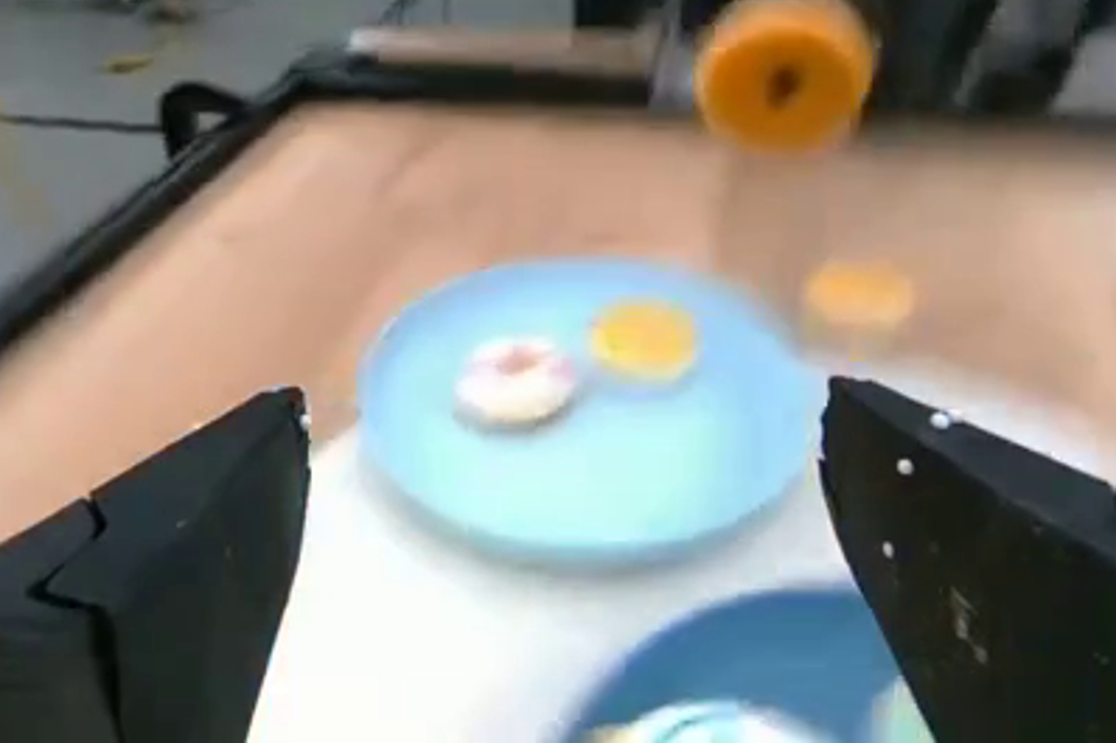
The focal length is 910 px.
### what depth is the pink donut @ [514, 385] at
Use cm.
roughly 38.8 centimeters

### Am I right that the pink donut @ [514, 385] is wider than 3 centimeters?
yep

